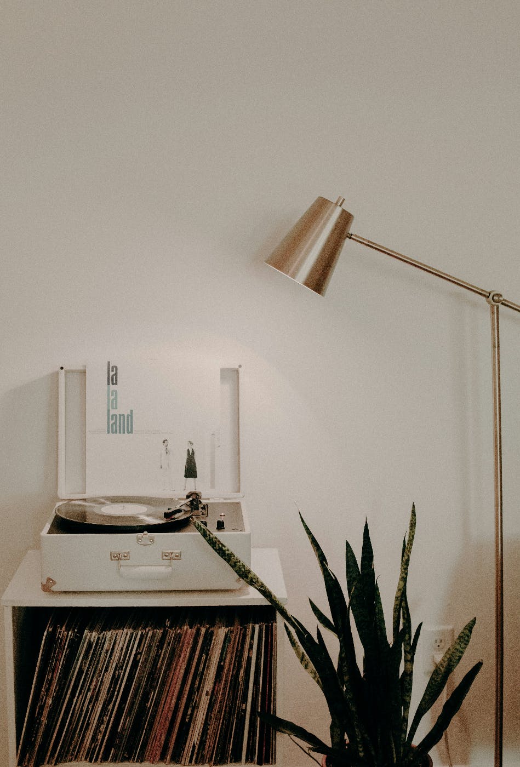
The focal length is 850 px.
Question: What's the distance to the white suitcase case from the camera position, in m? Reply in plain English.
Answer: 1.8 m from the camera.

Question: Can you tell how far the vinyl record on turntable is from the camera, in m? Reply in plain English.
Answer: It's roughly 1.8 m from the lens.

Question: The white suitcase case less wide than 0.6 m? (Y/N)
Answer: Y.

